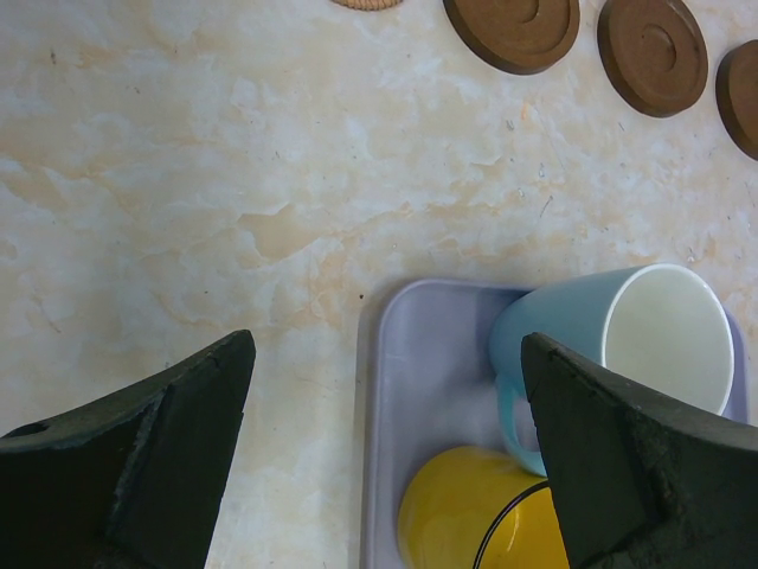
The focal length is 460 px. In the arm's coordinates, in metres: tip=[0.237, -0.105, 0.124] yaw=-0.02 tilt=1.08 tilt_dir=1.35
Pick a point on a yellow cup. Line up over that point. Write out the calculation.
Yellow cup: pixel (475, 510)
Where the gripper would land: (318, 353)
Error right in the picture: about 0.055 m
Error up in the picture: about -0.068 m
Picture right, in the arm's axes = (cos(yaw), sin(yaw)) = (cos(-0.02), sin(-0.02)) = (1.000, -0.020)
Picture up, in the arm's axes = (-sin(yaw), cos(yaw)) = (0.020, 1.000)
Move = error right * picture right + error up * picture up = 0.055 * (1.000, -0.020) + (-0.068) * (0.020, 1.000) = (0.054, -0.069) m
New position = tip + move = (0.237, -0.105) + (0.054, -0.069) = (0.291, -0.174) m
Length of the move = sqrt(0.054^2 + (-0.069)^2) = 0.088 m
Already lined up (within 0.02 m)? 0.088 >= 0.02, so no
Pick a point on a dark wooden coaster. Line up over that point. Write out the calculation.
Dark wooden coaster: pixel (738, 70)
Where the gripper would land: (318, 353)
Error right in the picture: about 0.358 m
Error up in the picture: about 0.246 m
Picture right, in the arm's axes = (cos(yaw), sin(yaw)) = (cos(-0.02), sin(-0.02)) = (1.000, -0.020)
Picture up, in the arm's axes = (-sin(yaw), cos(yaw)) = (0.020, 1.000)
Move = error right * picture right + error up * picture up = 0.358 * (1.000, -0.020) + 0.246 * (0.020, 1.000) = (0.363, 0.239) m
New position = tip + move = (0.237, -0.105) + (0.363, 0.239) = (0.600, 0.134) m
Length of the move = sqrt(0.363^2 + 0.239^2) = 0.435 m
Already lined up (within 0.02 m)? 0.435 >= 0.02, so no
